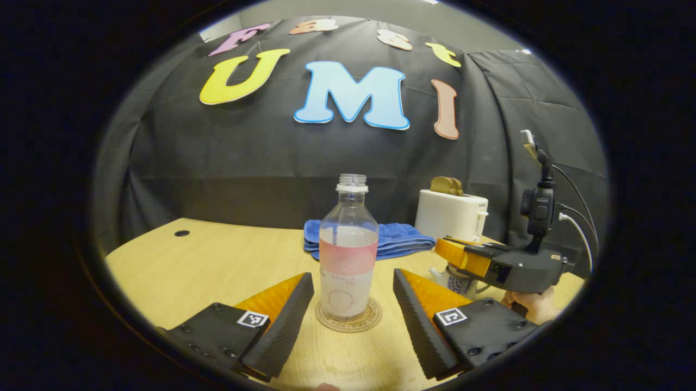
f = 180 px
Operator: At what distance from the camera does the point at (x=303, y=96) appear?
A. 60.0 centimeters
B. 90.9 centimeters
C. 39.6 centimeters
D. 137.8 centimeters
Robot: C
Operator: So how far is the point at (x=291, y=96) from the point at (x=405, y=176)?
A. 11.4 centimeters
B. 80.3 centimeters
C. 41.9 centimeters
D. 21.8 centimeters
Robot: C
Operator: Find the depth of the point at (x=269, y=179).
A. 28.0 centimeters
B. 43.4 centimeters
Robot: B
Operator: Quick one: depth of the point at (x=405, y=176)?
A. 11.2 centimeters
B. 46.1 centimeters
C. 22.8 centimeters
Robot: B
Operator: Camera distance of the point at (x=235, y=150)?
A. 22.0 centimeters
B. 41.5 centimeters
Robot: B
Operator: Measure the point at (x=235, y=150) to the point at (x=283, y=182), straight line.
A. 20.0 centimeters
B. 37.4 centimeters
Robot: A
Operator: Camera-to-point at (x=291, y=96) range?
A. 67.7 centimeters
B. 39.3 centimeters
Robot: B
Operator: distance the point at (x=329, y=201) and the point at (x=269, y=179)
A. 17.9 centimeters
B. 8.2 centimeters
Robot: A
